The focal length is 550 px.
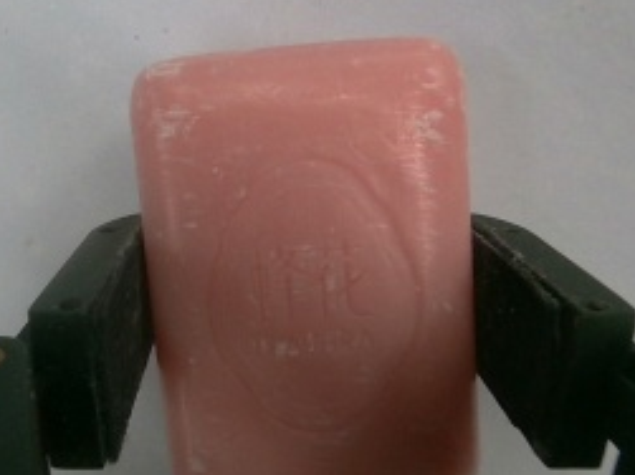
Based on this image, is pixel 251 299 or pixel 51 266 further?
pixel 51 266

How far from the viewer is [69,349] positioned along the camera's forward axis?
2.47 inches

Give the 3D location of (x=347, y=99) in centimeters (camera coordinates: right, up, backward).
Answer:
(0.4, 1.8, -7.3)

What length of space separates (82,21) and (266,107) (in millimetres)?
56

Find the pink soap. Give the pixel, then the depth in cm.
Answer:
(309, 266), 7.6 cm

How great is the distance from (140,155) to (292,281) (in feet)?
0.09

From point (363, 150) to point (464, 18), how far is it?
0.163 ft

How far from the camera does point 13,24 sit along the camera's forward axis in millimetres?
103

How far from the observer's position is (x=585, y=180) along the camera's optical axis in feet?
0.37

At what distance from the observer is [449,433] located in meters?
0.08

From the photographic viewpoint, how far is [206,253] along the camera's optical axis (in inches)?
2.95

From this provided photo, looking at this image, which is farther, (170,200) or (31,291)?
(31,291)

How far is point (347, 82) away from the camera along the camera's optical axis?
0.240 ft

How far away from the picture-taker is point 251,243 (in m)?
0.07

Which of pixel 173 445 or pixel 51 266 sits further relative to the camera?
pixel 51 266

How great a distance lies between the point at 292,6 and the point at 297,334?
0.07 m

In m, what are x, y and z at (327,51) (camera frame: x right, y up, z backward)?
(0.001, 0.025, -0.075)

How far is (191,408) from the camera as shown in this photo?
78 millimetres
